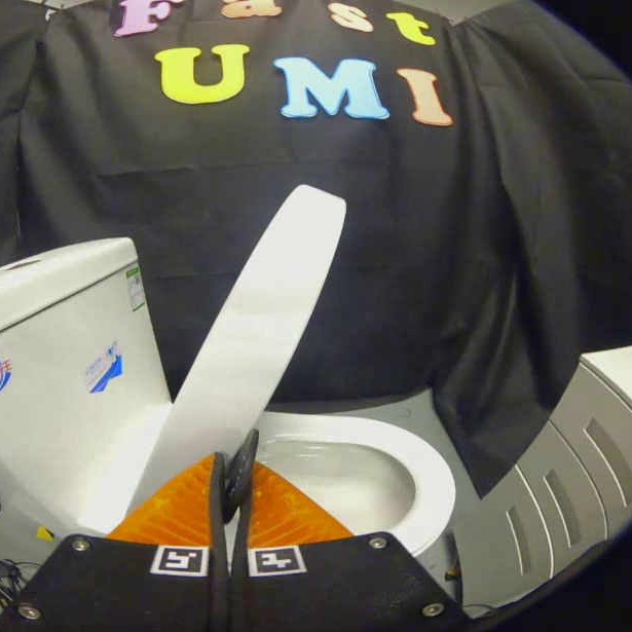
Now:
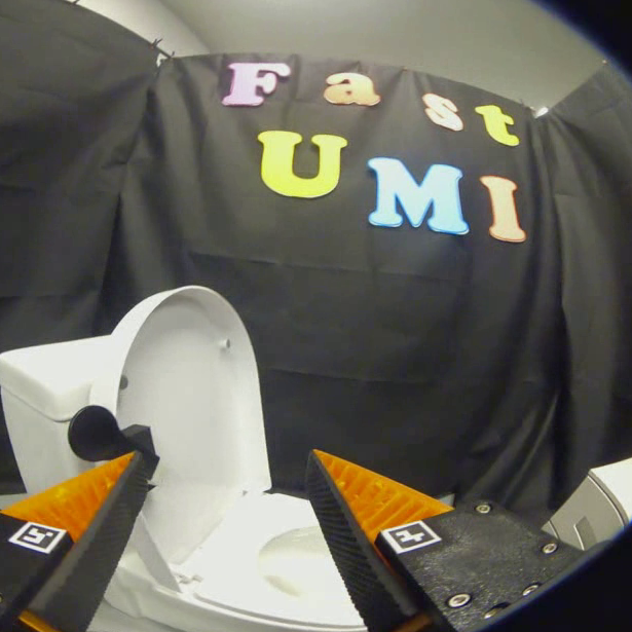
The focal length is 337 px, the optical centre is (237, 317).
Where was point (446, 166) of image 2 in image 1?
[358, 61]
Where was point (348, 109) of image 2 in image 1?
[249, 21]
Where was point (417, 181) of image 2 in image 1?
[328, 74]
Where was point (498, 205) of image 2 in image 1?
[419, 93]
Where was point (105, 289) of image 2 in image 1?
[21, 231]
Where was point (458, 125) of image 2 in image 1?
[369, 28]
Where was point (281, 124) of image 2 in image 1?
[178, 43]
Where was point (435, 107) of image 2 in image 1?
[341, 13]
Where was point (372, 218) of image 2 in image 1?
[285, 111]
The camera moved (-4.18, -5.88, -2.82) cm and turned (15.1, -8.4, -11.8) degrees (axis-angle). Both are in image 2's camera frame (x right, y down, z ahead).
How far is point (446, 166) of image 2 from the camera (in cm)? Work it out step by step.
Match in image 1: (358, 61)
Lens distortion: too large to triangulate
Depth ~ 93.0 cm
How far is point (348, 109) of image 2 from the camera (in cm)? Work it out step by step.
Match in image 1: (249, 21)
Lens distortion: too large to triangulate
Depth ~ 107.6 cm
